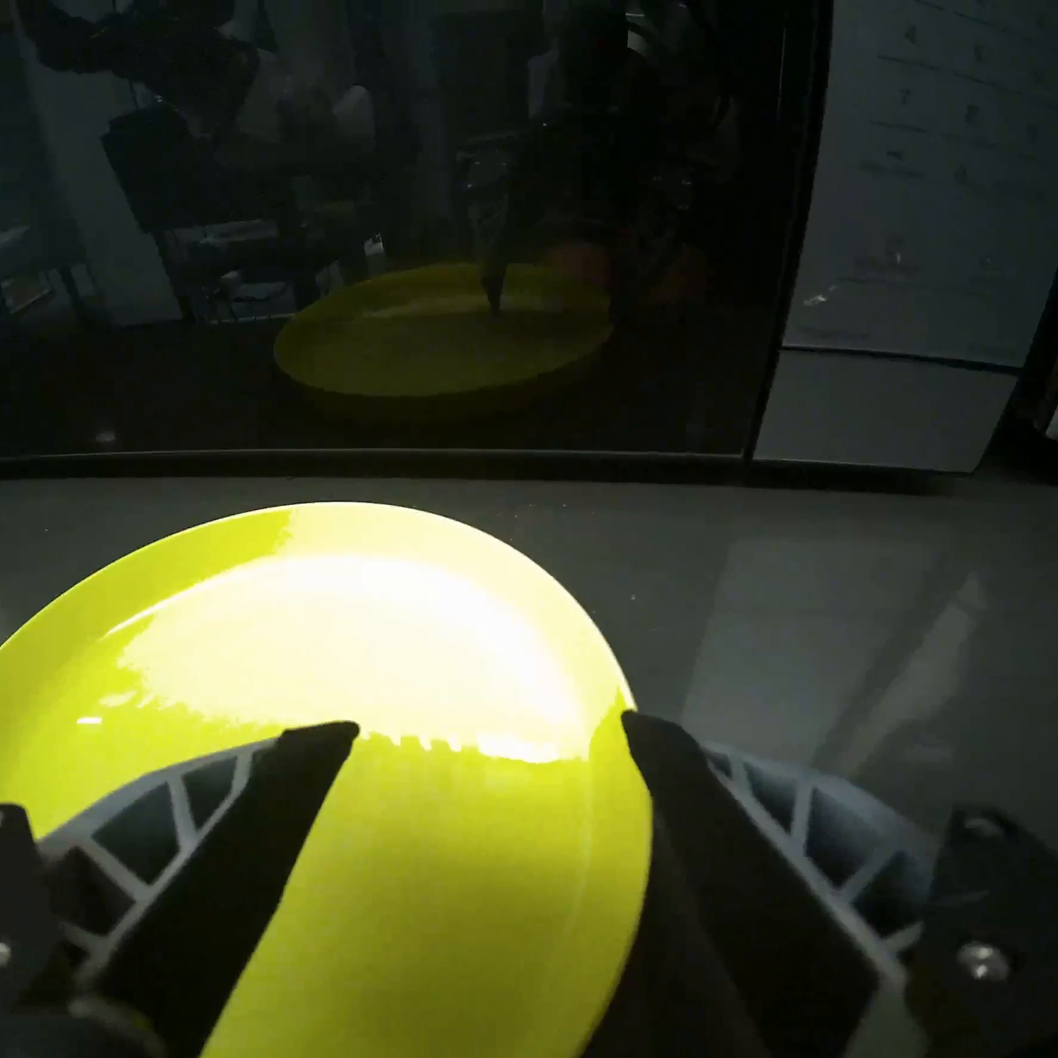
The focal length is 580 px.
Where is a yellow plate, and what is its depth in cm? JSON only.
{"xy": [408, 334], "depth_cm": 18.4}
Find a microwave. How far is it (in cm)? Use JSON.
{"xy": [714, 231], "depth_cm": 15.0}
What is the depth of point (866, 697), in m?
0.147
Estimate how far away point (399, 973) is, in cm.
10.9
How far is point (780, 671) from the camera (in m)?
0.155
